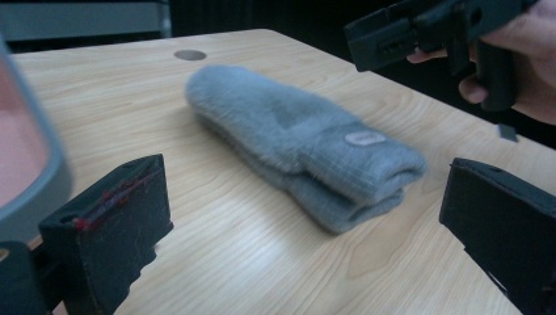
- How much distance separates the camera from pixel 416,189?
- 26.7 centimetres
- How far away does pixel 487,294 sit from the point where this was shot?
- 18.9 centimetres
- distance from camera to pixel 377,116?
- 37.8 centimetres
